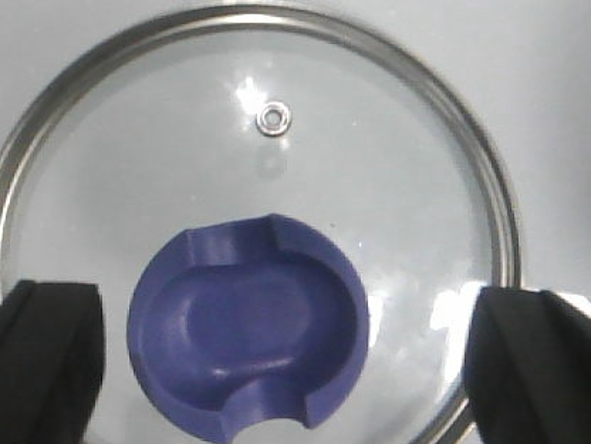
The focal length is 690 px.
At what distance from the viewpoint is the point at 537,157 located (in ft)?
0.749

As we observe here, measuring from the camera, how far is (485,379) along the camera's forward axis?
4.05 inches

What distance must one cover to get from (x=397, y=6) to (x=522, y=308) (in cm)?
13.8

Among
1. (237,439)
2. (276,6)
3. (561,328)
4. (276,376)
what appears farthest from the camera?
(237,439)

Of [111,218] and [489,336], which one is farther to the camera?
[111,218]

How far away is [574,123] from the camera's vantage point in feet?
0.743

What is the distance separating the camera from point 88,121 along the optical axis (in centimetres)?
22.0

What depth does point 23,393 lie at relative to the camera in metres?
0.083

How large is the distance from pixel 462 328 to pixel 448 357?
1.1cm

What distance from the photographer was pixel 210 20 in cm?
21.1

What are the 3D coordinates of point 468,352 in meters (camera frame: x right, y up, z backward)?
(0.027, -0.020, -0.112)

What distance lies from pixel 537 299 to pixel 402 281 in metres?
0.127

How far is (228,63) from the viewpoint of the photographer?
21.8cm

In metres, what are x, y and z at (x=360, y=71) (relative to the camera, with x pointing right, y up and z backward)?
(0.021, 0.048, -0.220)

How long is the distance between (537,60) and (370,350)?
0.110m

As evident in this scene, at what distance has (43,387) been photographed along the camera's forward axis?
0.084 m

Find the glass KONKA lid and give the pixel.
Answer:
(252,266)

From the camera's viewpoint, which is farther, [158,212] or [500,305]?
[158,212]
